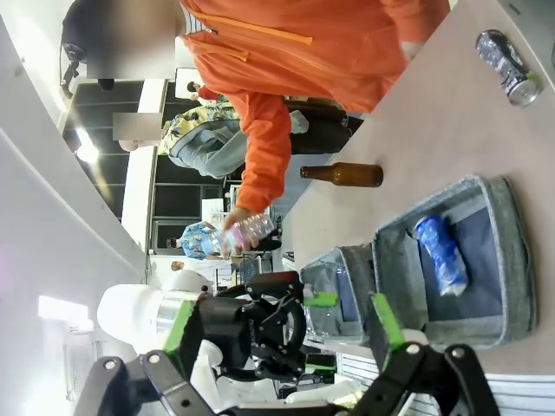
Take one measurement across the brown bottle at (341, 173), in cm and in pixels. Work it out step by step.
Real span ~ 5.2 cm
Endpoints: (341, 186), (342, 162)
Span in the image = sqrt((342 - 341)**2 + (186 - 162)**2) = 24 px
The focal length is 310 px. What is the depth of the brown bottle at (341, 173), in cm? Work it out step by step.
Distance from the camera = focal length * real span / span in the image = 310 * 5.2 / 24 = 67.2 cm
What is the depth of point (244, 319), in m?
0.352
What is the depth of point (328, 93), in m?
0.737
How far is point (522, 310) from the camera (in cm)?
28.4
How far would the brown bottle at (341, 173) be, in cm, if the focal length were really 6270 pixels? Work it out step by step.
Distance from the camera = focal length * real span / span in the image = 6270 * 5.2 / 24 = 1358.5 cm
